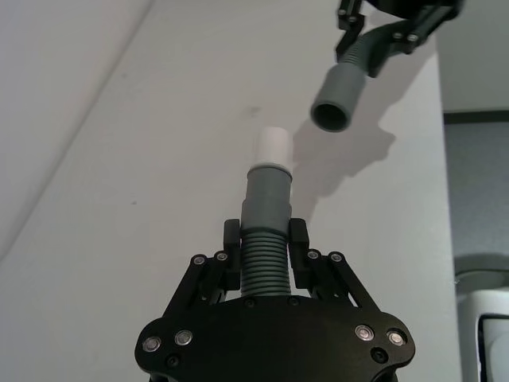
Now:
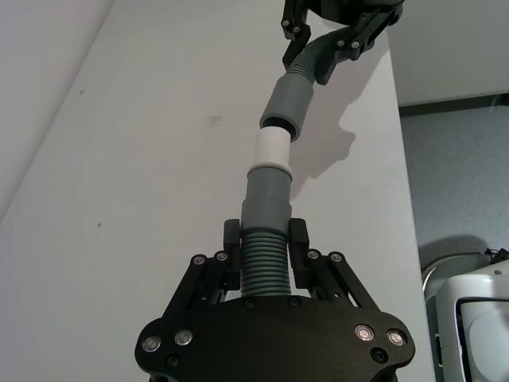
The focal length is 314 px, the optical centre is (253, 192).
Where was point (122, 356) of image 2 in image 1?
hidden
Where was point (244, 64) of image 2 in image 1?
[288, 58]
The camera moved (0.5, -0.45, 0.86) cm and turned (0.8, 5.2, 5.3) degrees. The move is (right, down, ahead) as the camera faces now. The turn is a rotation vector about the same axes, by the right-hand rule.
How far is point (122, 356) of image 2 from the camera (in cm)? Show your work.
Same point in image 1: hidden, so can't triangulate
Depth by eye ≈ 24.1 cm
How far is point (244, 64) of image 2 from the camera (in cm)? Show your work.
Same point in image 1: (288, 58)
Lens distortion: small
With the camera's turn undone = (288, 58) rotated by (-0.8, -5.2, -5.3) degrees = (247, 62)
Shift in x = 247 − 244 = 3 px, too small to triangulate
Depth by eye ≈ 45.2 cm
